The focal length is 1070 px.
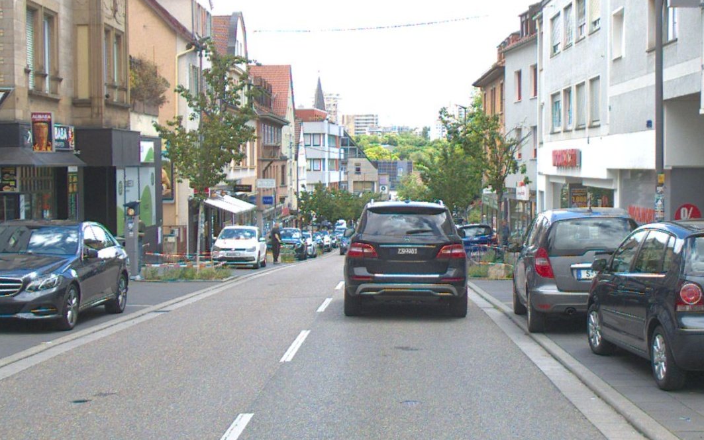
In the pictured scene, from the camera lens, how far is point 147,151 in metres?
38.1

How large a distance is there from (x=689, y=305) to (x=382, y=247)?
7031mm

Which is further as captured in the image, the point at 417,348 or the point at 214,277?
the point at 214,277

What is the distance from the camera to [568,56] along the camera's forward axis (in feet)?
125

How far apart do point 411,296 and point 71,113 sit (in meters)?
17.1

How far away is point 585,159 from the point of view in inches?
1388

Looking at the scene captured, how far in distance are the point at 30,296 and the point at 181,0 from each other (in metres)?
37.0

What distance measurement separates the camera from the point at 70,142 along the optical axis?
28.9 meters

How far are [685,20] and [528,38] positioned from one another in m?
28.8

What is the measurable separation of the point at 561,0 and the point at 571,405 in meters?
32.2

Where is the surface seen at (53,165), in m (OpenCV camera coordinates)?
(-7.27, -1.27, 26.55)

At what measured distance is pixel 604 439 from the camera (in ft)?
24.6

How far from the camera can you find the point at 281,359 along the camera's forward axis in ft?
38.5

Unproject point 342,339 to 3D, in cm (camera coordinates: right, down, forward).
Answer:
(-11, 144, 1353)

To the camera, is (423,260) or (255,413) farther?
(423,260)

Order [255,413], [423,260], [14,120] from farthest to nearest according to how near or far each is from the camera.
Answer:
[14,120] → [423,260] → [255,413]

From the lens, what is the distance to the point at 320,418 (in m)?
8.31

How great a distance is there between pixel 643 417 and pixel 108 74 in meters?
25.8

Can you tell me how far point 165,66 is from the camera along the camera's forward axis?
47.6 metres

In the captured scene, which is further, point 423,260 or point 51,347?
point 423,260

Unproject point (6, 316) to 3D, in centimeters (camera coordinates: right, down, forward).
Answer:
(-458, 122, 1450)

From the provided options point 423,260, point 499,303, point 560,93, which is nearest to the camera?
point 423,260

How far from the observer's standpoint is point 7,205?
29.6 meters
